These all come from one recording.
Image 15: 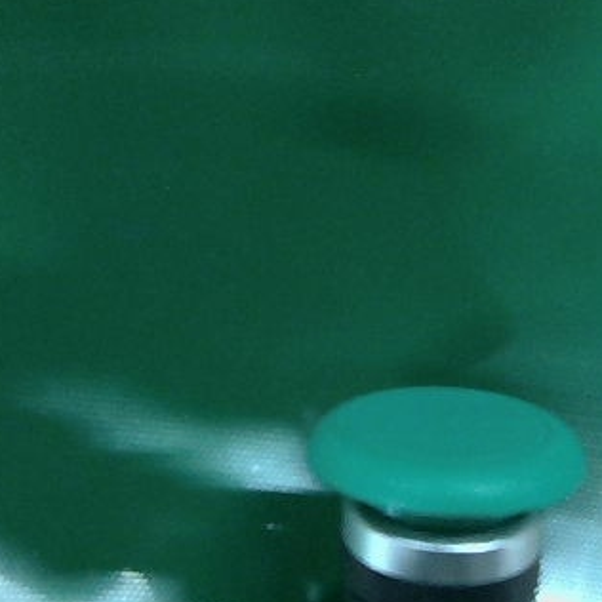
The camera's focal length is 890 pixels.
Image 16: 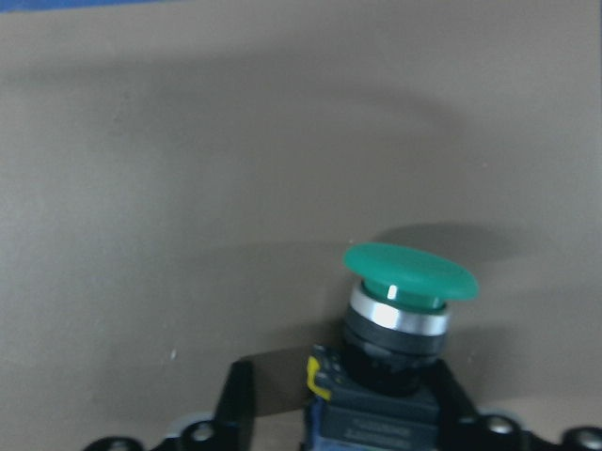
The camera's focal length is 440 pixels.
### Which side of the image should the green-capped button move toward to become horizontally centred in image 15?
left

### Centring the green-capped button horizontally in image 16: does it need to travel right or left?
left

